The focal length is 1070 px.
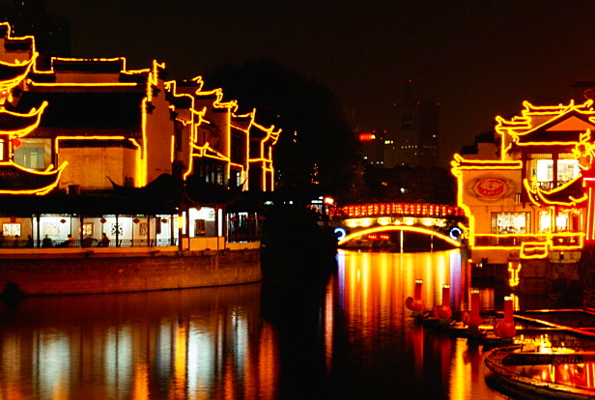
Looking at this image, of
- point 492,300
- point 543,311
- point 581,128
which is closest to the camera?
point 543,311

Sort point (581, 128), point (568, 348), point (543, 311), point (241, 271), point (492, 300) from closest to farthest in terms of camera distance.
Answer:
point (568, 348) < point (543, 311) < point (492, 300) < point (241, 271) < point (581, 128)

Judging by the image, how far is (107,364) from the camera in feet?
95.0

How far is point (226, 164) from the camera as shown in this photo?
77.0 m

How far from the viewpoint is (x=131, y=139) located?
5865cm

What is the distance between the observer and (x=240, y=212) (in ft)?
211

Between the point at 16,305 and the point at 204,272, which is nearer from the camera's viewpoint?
the point at 16,305

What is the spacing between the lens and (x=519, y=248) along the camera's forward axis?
2297 inches

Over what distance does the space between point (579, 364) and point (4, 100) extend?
3625cm

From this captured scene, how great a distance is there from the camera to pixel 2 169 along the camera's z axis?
52435mm

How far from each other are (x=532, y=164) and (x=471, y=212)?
519 centimetres

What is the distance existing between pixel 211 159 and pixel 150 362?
1817 inches

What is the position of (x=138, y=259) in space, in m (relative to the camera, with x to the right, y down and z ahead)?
(-7.44, 2.78, 50.39)

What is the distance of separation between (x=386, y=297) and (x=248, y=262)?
944cm

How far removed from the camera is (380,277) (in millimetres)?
67232

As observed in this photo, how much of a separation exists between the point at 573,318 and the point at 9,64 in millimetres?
32875

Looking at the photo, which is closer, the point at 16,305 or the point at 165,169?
the point at 16,305

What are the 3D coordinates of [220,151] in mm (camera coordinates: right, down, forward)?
(-5517, -3505, 77285)

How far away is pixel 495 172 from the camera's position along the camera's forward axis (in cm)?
7357

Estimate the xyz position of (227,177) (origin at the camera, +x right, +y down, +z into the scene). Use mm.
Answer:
(-5048, -1636, 77523)

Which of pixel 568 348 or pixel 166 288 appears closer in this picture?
pixel 568 348

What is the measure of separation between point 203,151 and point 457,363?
144 ft

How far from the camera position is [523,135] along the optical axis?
72.1m
